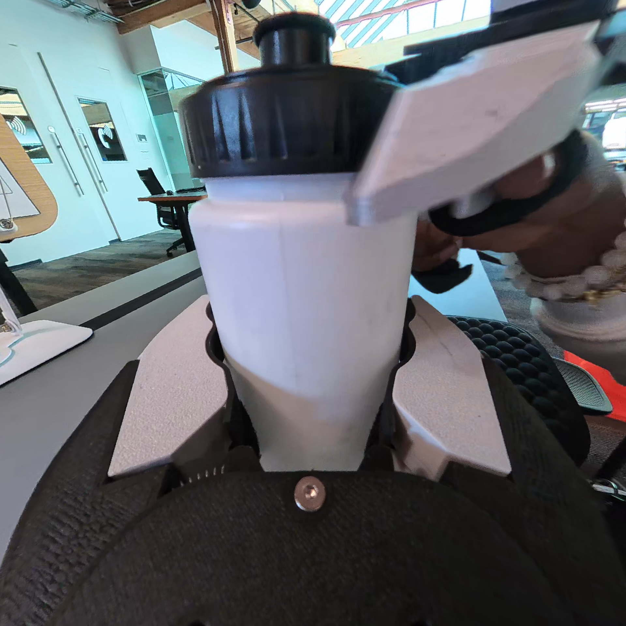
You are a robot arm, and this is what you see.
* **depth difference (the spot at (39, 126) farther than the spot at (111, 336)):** 118 in.
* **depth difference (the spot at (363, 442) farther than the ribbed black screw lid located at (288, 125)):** 2 in.
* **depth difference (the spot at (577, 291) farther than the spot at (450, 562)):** 4 in.
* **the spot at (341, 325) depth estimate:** 3 in.
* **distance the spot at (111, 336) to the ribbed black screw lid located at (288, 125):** 17 in.
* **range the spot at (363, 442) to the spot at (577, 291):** 6 in.
